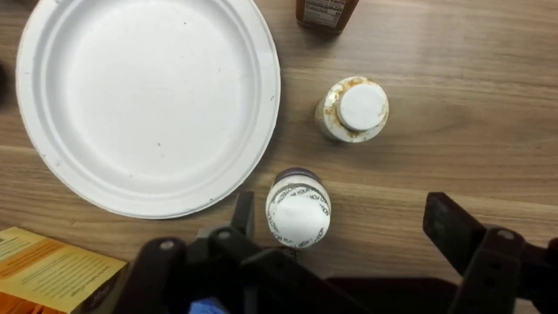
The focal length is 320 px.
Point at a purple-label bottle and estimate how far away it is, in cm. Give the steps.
Location: (298, 214)
Edge pixels: (265, 208), (331, 208)
Apparent span = 331 - 265 = 66 px
Physical span ~ 4.1 cm
Distance = focal length * physical span / apparent span = 320 * 4.1 / 66 = 19.9 cm
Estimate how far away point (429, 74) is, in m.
0.27
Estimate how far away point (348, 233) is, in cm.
28.6
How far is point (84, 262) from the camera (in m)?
0.27
